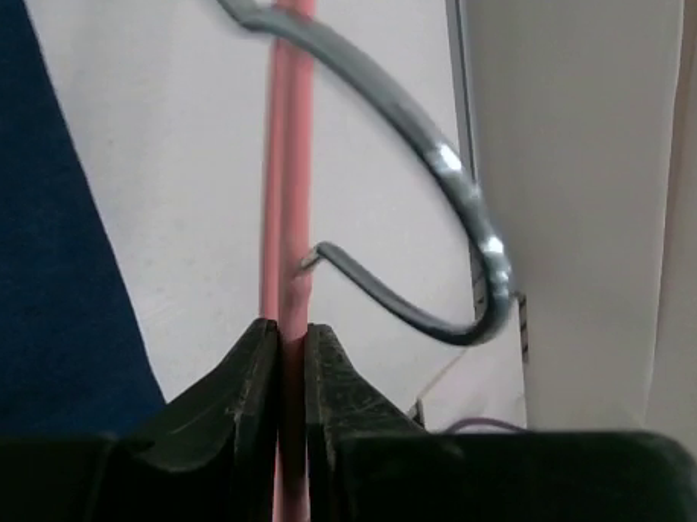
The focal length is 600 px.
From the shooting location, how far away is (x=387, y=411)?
87 mm

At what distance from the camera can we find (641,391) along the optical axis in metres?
0.632

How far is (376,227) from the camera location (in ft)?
1.444

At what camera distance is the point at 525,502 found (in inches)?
1.26

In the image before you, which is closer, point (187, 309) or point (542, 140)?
point (187, 309)

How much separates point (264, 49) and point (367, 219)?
14.5cm

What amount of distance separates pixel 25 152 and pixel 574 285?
1.763 ft

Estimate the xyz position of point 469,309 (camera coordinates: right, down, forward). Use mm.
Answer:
(115, 47, 577)

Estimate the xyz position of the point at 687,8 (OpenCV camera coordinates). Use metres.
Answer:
(0.262, -0.196, 0.472)

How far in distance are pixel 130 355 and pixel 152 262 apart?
51 millimetres

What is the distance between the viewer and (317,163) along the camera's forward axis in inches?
14.91

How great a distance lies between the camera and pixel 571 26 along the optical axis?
508mm

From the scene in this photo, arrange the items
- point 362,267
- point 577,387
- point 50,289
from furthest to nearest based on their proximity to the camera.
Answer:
1. point 577,387
2. point 362,267
3. point 50,289

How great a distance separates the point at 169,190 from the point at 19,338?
104 millimetres

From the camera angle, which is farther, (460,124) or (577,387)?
(577,387)

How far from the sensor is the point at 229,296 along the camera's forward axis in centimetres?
33.7

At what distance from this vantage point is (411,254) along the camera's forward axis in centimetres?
48.1
